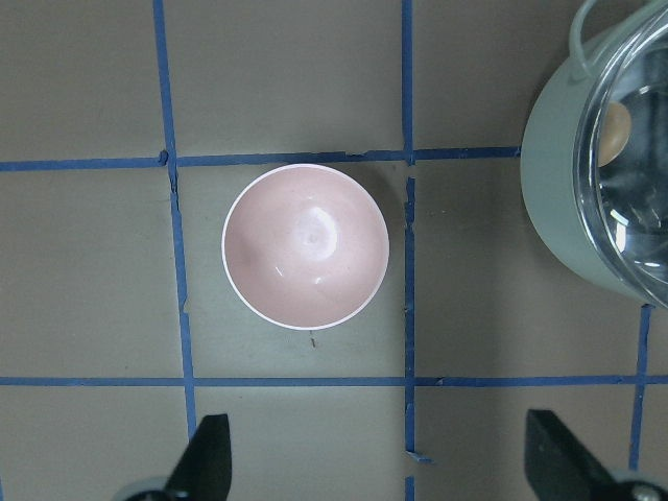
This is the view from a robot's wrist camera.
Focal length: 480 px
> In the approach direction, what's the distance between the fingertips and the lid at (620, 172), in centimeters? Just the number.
28.5
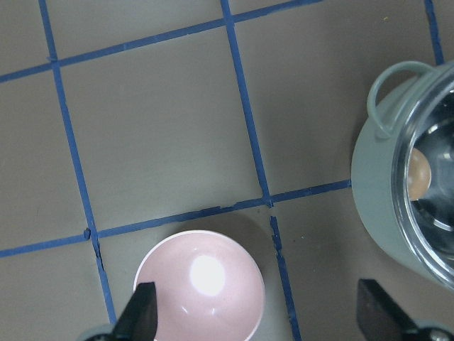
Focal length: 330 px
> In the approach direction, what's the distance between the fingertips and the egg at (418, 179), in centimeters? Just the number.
22.0
